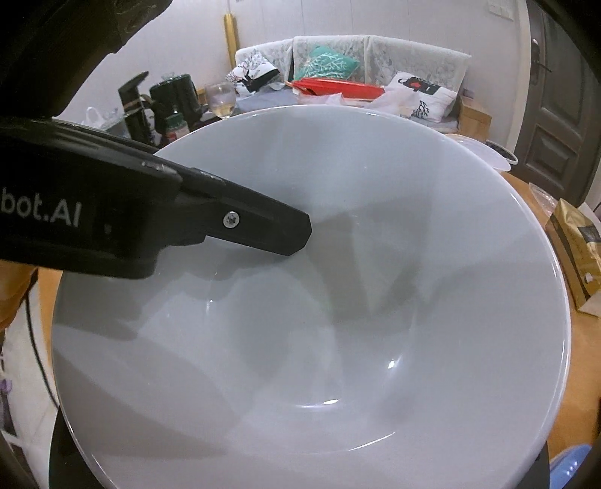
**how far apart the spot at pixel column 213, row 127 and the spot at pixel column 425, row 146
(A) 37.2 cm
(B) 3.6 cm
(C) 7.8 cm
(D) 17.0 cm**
(C)

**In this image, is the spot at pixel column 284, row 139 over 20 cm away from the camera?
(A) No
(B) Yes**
(A)

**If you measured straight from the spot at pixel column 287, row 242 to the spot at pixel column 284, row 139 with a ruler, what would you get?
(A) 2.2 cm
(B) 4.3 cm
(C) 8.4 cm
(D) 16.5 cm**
(B)

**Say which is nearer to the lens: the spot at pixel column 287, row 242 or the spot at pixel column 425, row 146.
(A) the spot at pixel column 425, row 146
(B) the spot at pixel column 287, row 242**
(A)

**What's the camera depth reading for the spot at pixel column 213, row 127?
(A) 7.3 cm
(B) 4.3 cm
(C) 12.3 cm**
(A)

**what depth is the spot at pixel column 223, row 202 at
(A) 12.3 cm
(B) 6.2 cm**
(B)

